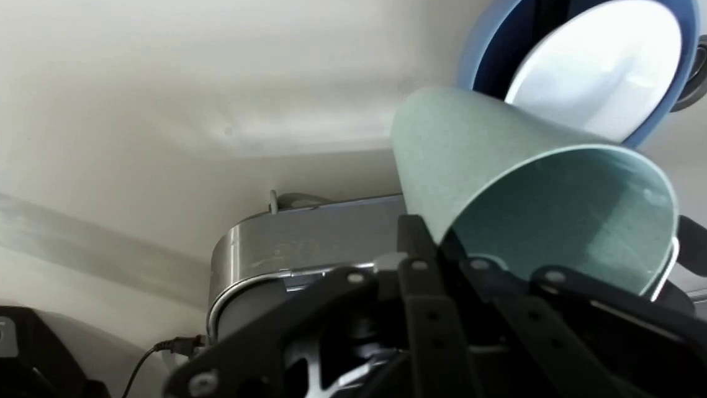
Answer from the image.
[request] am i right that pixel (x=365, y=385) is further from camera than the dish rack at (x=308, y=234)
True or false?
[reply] false
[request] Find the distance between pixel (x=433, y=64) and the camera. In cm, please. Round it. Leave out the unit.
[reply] 36
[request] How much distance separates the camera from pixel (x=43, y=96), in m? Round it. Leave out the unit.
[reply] 0.31
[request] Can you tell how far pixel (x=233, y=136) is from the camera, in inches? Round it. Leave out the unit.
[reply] 14
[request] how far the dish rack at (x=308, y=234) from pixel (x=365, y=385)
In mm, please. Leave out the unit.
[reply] 231
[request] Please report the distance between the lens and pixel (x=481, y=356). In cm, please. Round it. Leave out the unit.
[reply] 10
